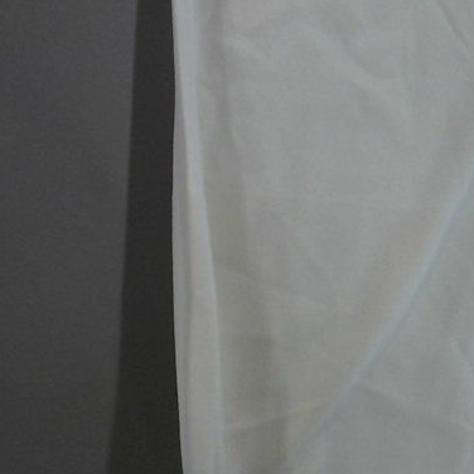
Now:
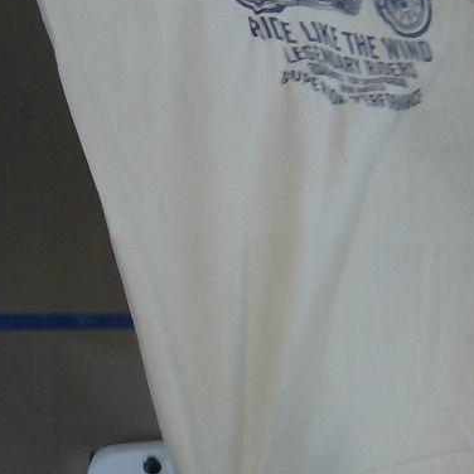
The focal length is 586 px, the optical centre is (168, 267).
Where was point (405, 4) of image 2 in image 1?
out of view
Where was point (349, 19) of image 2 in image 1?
out of view
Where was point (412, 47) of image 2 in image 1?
out of view
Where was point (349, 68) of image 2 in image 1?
out of view
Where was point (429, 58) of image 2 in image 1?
out of view
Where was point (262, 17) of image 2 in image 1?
out of view
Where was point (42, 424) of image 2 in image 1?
out of view
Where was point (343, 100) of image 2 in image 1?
out of view
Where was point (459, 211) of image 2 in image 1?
out of view
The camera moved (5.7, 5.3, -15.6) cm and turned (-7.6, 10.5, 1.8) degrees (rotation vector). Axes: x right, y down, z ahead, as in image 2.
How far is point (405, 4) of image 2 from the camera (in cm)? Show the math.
In image 1: out of view, so can't triangulate
Depth ≈ 40.1 cm
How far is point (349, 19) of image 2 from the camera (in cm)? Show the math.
In image 1: out of view, so can't triangulate
Depth ≈ 37.3 cm
